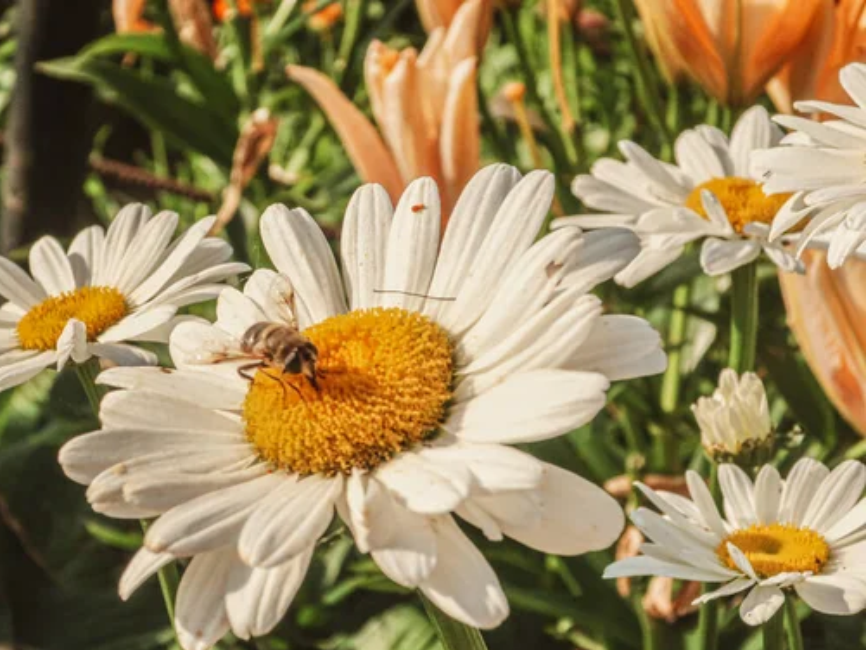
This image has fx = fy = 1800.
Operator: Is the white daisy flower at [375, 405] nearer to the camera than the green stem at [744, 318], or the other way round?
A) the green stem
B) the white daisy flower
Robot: B
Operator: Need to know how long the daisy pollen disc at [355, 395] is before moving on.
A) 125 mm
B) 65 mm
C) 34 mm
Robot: C
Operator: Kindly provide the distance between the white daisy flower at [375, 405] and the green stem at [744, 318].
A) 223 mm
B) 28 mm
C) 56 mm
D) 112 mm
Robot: D
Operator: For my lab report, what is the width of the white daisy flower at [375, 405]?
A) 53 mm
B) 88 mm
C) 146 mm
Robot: B
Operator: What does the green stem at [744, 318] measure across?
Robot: 5 mm.
